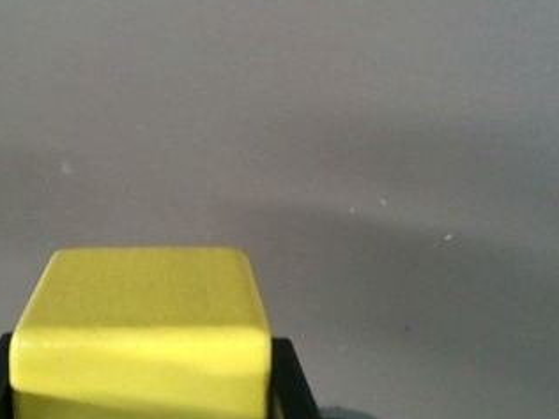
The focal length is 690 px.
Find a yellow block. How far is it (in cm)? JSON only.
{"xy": [140, 370], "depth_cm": 13.6}
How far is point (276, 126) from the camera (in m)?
0.33
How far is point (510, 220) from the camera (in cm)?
32.6
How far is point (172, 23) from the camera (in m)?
0.32
